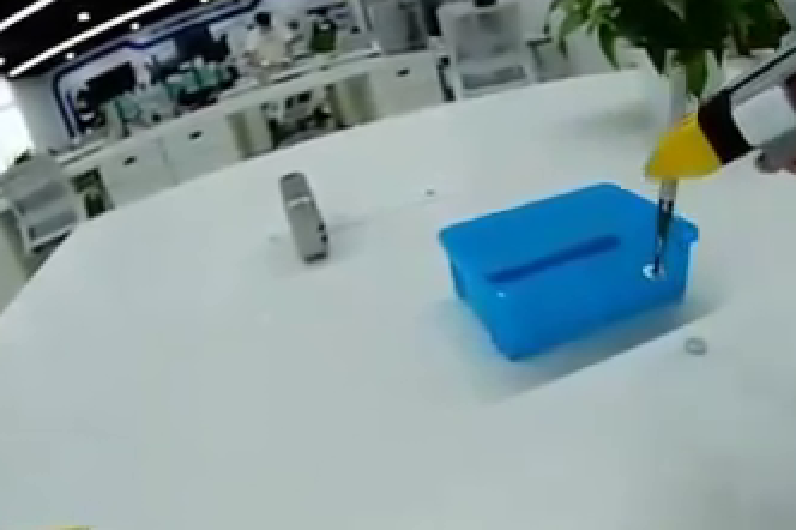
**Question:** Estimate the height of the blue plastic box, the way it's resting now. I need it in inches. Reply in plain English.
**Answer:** It's 2.1 inches tall.

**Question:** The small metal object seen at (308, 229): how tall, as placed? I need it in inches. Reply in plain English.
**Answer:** It stands 2.7 inches high.

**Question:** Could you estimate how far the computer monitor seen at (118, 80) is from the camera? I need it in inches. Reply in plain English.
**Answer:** Close to 189.0 inches.

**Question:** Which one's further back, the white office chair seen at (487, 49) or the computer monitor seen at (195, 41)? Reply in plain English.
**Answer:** The more distant is the computer monitor.

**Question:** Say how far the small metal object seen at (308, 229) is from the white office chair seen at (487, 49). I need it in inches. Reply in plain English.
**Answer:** Roughly 107.5 inches.

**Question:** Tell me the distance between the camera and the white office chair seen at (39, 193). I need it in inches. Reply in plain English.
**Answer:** It's roughly 99.6 inches from the lens.

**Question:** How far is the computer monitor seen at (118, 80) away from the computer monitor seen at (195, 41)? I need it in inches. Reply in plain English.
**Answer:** roughly 37.4 inches

